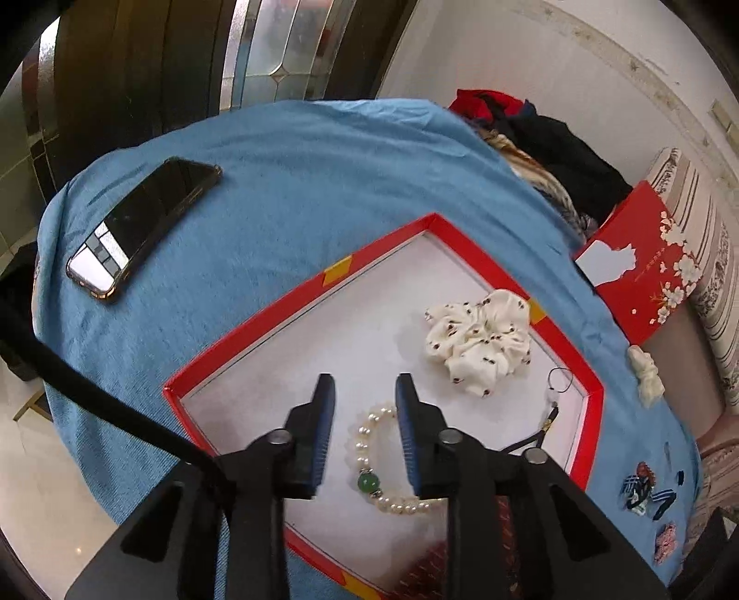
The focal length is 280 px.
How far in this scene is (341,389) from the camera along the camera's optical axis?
0.528ft

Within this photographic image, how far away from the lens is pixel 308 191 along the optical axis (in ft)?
0.83

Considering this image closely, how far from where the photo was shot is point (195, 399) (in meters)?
0.13

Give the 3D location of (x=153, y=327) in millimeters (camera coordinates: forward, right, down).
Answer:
(142, -135, 12)

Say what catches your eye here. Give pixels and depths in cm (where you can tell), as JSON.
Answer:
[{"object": "white cat", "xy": [607, 263], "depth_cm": 37.2}, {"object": "pearl bracelet", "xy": [365, 443]}, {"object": "red-rimmed tray", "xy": [296, 295], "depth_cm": 16.3}, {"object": "black phone", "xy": [143, 226], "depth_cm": 16.5}, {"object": "cream clip", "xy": [647, 374]}, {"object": "white dotted scrunchie", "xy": [481, 339], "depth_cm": 17.2}]

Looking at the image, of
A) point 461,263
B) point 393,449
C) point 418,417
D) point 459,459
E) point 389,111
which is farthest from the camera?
point 389,111

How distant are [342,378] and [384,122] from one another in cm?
42.3

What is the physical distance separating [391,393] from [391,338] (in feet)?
0.13

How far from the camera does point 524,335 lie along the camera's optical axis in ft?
0.63

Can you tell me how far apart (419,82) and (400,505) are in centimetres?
114.5

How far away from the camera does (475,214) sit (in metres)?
0.35

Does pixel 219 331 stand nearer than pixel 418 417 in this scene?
No

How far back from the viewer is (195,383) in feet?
0.42

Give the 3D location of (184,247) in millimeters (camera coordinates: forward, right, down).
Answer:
(178, -137, -46)

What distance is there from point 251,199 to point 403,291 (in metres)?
0.15

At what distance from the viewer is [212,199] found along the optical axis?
0.21 metres

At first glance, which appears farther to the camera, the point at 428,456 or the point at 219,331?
the point at 219,331

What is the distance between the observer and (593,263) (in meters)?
0.39
